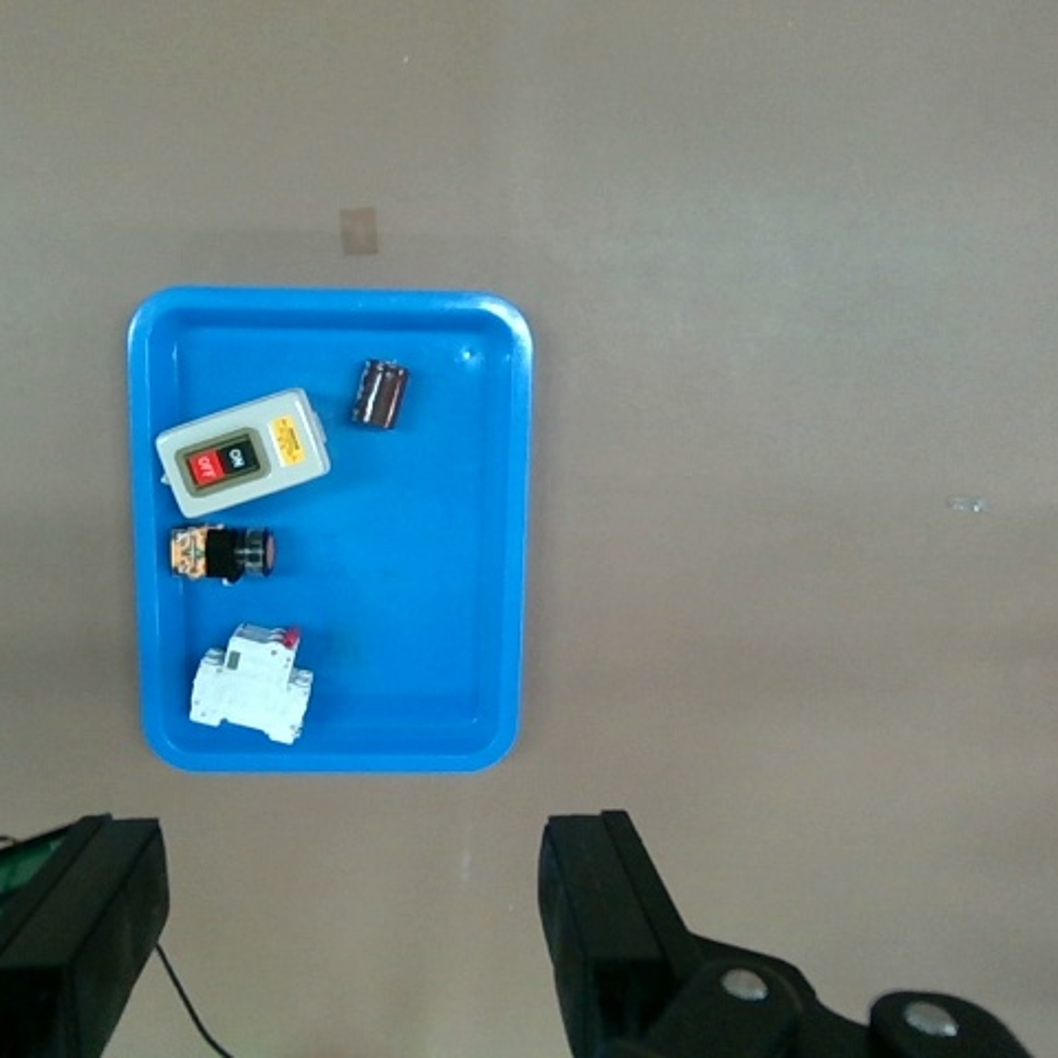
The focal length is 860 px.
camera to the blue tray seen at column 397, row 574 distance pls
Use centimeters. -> roughly 61 centimeters
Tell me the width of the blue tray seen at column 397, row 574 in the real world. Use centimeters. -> roughly 26 centimeters
